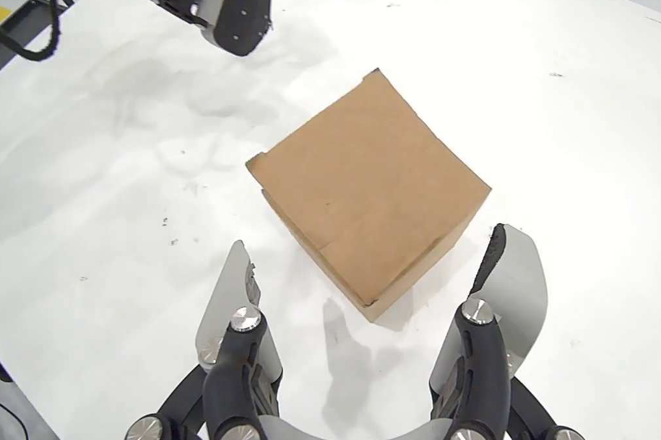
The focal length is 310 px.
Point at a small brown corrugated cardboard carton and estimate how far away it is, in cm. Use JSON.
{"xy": [376, 199], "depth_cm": 13.8}
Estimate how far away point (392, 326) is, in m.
0.200
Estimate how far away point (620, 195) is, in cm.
22.0
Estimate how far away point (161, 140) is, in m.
0.269
